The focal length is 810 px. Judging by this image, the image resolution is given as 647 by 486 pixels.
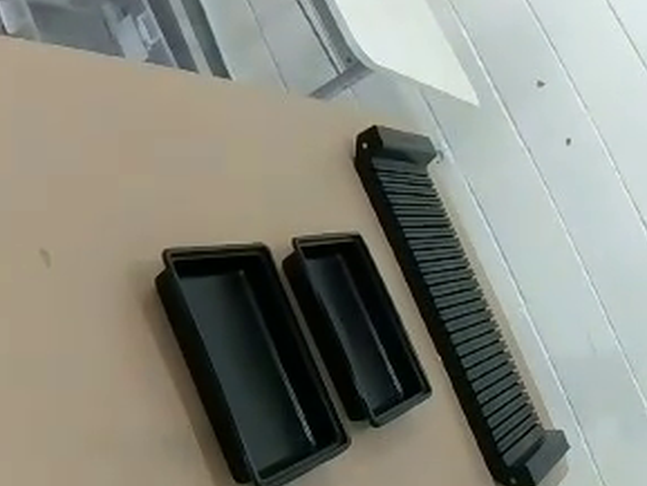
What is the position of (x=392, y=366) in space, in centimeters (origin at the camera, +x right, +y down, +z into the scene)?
(7.1, 12.5, 81.9)

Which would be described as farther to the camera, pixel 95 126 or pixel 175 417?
pixel 95 126

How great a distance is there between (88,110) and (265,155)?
0.779 ft

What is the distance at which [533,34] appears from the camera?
203.0cm

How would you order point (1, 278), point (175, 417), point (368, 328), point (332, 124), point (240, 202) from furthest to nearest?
point (332, 124), point (368, 328), point (240, 202), point (175, 417), point (1, 278)

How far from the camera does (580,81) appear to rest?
77.56 inches

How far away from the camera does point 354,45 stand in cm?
121.6

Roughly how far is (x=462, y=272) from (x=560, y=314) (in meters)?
1.07

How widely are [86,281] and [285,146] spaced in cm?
37.3

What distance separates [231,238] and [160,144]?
103 mm

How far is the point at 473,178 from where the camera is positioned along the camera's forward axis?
212.7 cm

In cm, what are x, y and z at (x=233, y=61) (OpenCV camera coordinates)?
(-28.2, -57.4, 250.9)

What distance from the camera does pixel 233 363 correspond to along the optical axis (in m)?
0.62

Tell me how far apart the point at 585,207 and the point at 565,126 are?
0.696 feet

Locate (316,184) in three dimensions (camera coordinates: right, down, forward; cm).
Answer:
(-0.7, -6.3, 88.1)

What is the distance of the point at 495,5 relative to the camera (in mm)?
2077

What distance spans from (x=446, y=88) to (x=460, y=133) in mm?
678

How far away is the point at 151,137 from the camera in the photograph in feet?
2.21

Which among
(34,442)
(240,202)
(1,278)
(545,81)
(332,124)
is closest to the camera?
(34,442)

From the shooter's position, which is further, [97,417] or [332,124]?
[332,124]

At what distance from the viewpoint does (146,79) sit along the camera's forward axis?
0.71 meters

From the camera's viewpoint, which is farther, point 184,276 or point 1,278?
point 184,276

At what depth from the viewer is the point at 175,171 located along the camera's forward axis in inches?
26.81
